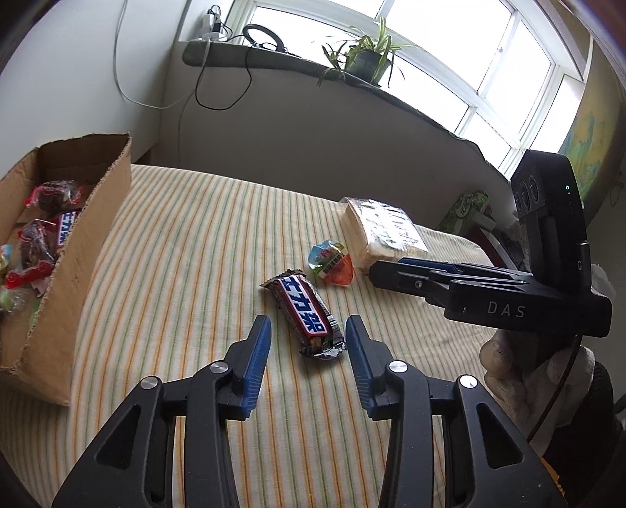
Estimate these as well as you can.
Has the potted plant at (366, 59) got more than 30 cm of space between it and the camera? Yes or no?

yes

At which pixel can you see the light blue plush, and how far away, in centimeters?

not in this picture

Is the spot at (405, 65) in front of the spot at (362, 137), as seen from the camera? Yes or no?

no

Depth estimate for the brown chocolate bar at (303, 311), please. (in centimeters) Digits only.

17.3

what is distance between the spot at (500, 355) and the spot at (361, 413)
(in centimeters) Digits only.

10.8

